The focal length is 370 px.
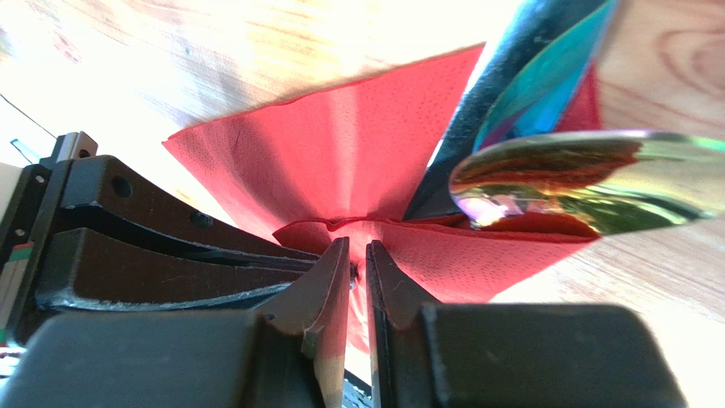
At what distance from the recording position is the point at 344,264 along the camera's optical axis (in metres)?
0.123

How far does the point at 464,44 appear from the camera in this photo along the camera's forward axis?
83mm

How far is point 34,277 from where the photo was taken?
0.099m

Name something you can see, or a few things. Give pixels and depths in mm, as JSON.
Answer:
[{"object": "utensils", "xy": [579, 183], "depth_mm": 83}]

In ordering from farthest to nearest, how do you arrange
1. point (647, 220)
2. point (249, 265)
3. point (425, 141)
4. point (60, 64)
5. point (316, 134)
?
point (60, 64)
point (249, 265)
point (316, 134)
point (425, 141)
point (647, 220)

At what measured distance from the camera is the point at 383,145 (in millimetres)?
119

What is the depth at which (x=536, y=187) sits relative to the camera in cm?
9.1

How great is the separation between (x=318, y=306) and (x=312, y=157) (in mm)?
76

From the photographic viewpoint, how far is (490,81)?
3.37 inches

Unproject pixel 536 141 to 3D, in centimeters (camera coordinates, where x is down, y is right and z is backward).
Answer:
(-1.4, 4.0, -8.2)

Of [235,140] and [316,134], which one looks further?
[235,140]

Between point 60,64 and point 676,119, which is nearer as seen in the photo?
point 676,119

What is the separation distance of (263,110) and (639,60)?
11.6 centimetres

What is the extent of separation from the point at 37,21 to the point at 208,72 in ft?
0.493

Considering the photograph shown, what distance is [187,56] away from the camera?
0.489ft

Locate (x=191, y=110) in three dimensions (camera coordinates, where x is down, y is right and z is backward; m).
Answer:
(-0.045, -0.082, -0.180)

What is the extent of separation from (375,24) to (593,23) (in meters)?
0.048

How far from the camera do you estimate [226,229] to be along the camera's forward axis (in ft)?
0.509
